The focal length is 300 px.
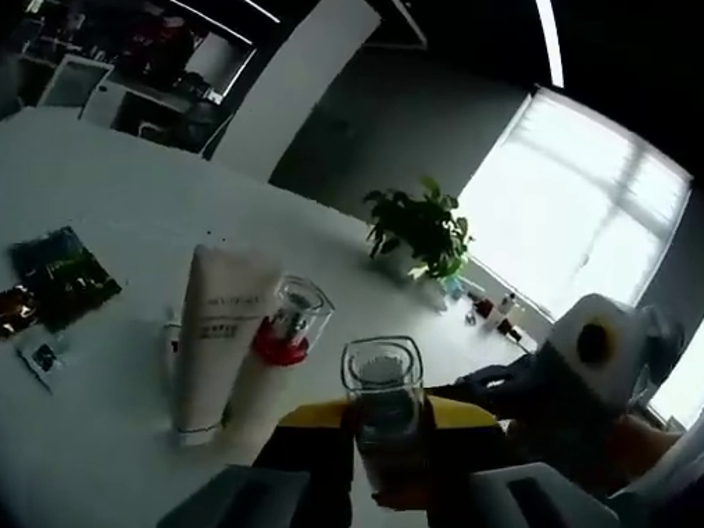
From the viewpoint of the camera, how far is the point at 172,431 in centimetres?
18.8

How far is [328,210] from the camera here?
140.6 centimetres

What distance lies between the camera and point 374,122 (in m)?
3.060

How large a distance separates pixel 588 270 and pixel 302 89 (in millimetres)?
3052

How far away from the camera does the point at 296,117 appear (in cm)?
274.6

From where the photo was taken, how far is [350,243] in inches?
41.82

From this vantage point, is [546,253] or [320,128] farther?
[320,128]

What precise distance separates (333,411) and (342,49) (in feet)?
10.704

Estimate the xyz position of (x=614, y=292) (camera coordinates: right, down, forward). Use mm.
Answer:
(1945, 216, 1540)

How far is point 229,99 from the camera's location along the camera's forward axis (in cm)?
254.7

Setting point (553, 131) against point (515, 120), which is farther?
point (515, 120)

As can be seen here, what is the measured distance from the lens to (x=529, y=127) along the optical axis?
209.5 centimetres

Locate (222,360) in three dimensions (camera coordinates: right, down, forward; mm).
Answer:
(-80, 58, 161)

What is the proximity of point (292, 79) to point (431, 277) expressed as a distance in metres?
2.495

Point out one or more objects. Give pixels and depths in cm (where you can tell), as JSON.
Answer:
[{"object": "potted plant", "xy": [418, 231], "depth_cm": 93.9}, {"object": "white tube", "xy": [210, 342], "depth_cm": 14.7}, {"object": "table", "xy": [92, 196]}, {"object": "red-collared pump bottle", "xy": [286, 328], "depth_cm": 18.7}]

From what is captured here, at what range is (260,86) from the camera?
2321mm

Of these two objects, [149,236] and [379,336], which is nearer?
[149,236]
